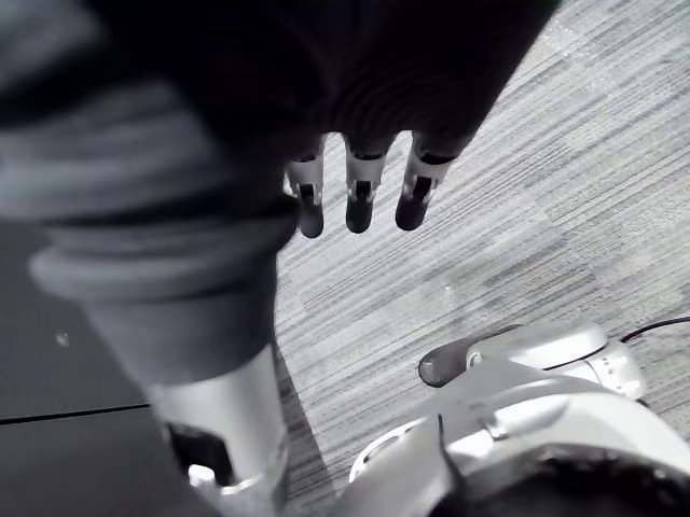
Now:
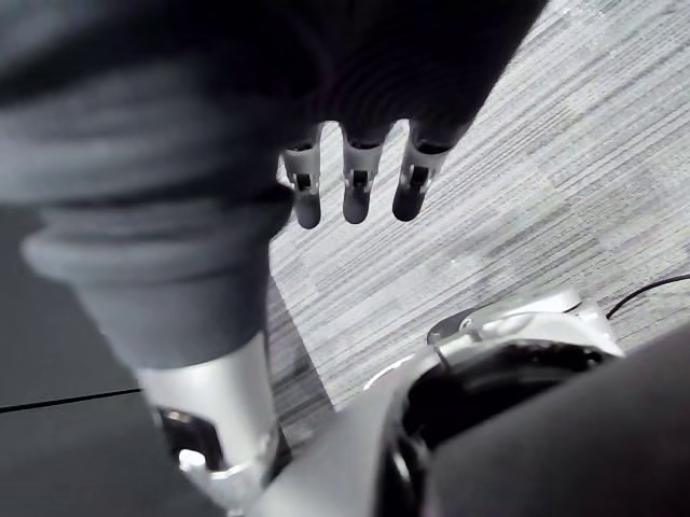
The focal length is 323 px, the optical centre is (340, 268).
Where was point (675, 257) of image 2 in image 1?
[671, 299]
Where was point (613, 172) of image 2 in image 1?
[610, 210]
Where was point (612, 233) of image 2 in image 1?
[609, 270]
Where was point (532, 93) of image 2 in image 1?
[531, 128]
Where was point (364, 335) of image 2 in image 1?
[352, 360]
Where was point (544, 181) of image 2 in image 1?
[541, 214]
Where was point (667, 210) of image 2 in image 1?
[663, 251]
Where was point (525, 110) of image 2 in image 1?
[524, 144]
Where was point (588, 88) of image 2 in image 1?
[586, 128]
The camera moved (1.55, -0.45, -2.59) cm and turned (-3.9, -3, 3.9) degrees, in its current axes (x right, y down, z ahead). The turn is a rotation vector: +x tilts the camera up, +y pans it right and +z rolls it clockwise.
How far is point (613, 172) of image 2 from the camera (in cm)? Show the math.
Same point in image 1: (610, 210)
Lens distortion: small
Without the rotation = (610, 210) rotated by (3.9, 3, -3.9) degrees = (639, 163)
Shift in x = 639 - 613 = 26 px
Pixels from centre = 639 - 340 = 299 px
Depth = (focal length × move right - pixels from centre × move ahead) / shift = (323 × 1.55 - 299 × (-2.59)) / 26 = (500.65 - (-774.41)) / 26 = 1275.06 / 26 = 49.0 cm
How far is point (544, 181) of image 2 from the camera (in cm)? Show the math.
Same point in image 1: (541, 214)
Lens distortion: small
Without the rotation = (541, 214) rotated by (3.9, 3, -3.9) degrees = (564, 174)
Shift in x = 564 - 544 = 20 px
Pixels from centre = 564 - 340 = 224 px
Depth = (focal length × move right - pixels from centre × move ahead) / shift = (323 × 1.55 - 224 × (-2.59)) / 20 = (500.65 - (-580.16)) / 20 = 1080.81 / 20 = 54.0 cm
